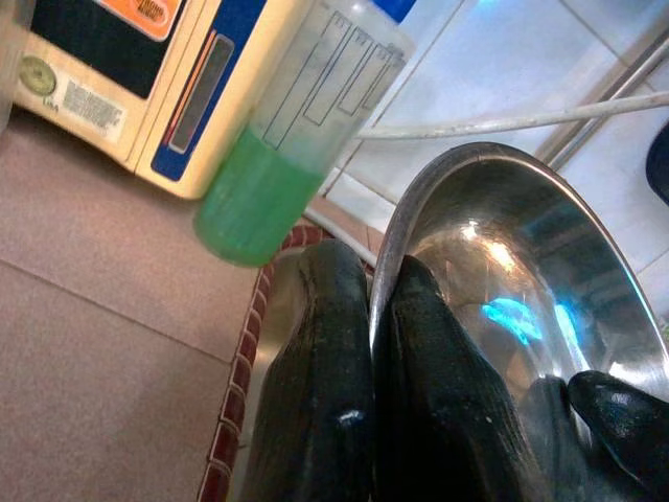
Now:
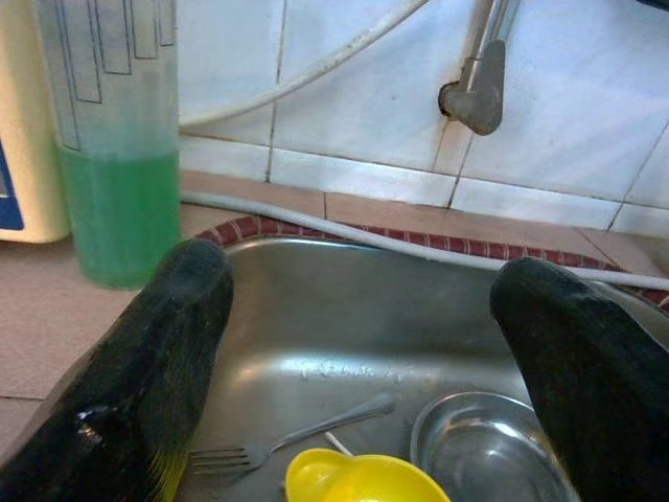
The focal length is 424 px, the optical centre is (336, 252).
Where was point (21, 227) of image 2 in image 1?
[177, 180]
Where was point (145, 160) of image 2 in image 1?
[315, 175]
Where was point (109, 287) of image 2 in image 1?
[220, 255]
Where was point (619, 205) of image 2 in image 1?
hidden
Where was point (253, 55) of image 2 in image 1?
hidden
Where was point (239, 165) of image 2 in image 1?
hidden
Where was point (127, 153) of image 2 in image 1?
[309, 166]
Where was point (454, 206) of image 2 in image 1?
hidden
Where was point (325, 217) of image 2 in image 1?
[368, 249]
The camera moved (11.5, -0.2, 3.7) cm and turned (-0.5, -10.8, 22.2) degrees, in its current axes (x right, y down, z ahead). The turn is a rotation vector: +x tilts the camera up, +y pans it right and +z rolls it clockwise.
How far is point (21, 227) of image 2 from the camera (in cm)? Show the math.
In image 1: (177, 180)
Lens distortion: small
Corrected for the turn = (177, 180) rotated by (0.5, 10.8, -22.2) degrees = (246, 227)
Shift in x = 246 − 21 = 225 px
Pixels from centre = 246 − 336 = -90 px
Depth = (focal length × move right − pixels from centre × move ahead) / shift = (424 × 11.5 − (-90) × 3.7) / 225 = (4876 − (-333)) / 225 = 5209 / 225 = 23.2 cm
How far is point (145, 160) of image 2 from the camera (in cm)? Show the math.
In image 1: (315, 175)
Lens distortion: small
Corrected for the turn = (315, 175) rotated by (0.5, 10.8, -22.2) degrees = (365, 169)
Shift in x = 365 − 145 = 220 px
Pixels from centre = 365 − 336 = 29 px
Depth = (focal length × move right − pixels from centre × move ahead) / shift = (424 × 11.5 − 29 × 3.7) / 220 = (4876 − 107.3) / 220 = 4768.7 / 220 = 21.7 cm
